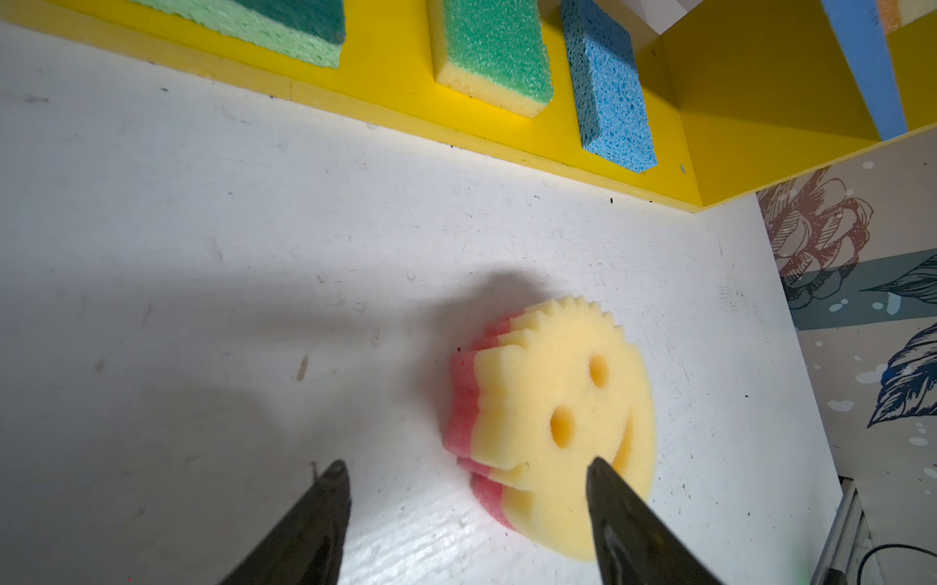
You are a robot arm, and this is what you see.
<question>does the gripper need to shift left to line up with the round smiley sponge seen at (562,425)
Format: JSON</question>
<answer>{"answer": false}</answer>
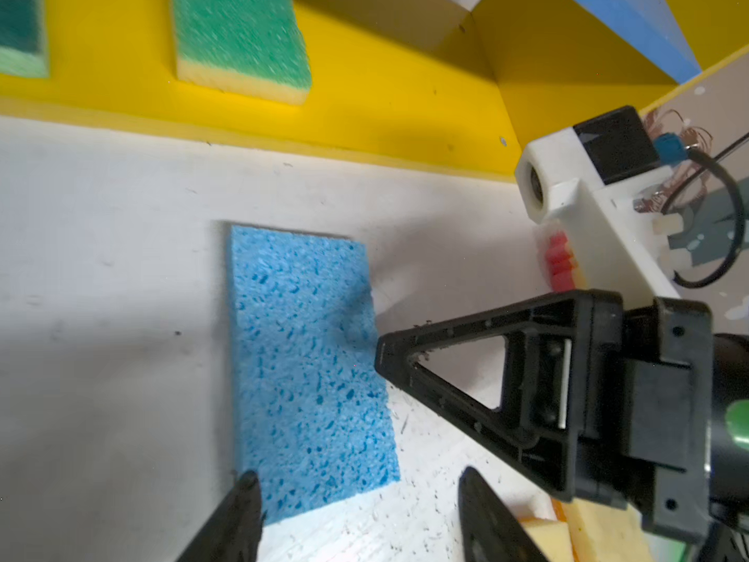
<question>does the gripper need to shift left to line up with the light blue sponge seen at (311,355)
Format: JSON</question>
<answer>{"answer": true}</answer>
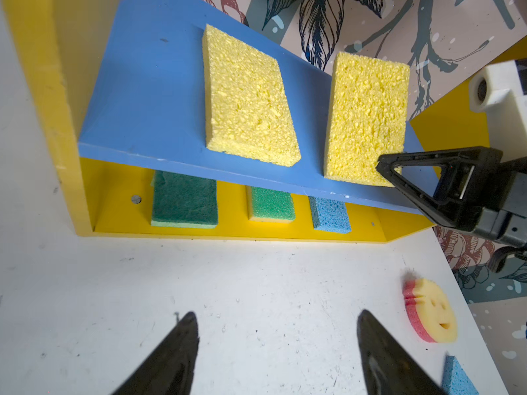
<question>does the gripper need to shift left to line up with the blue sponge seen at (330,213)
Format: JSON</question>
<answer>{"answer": false}</answer>
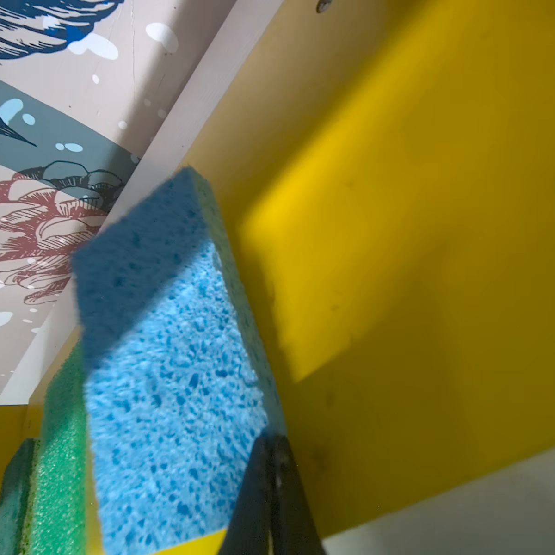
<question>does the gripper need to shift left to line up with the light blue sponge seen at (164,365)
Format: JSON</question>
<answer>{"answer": true}</answer>
